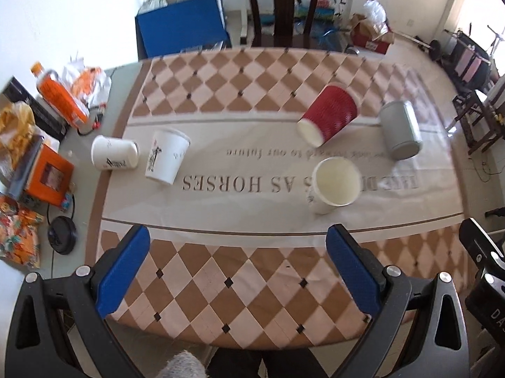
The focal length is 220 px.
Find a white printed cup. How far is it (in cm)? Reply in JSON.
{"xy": [169, 144], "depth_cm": 37.1}
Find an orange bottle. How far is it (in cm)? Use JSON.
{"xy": [67, 108], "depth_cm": 42.9}
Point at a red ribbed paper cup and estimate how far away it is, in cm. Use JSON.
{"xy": [335, 108], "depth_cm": 36.3}
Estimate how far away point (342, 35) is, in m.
1.734
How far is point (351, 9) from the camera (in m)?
1.567
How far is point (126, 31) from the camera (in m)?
0.828
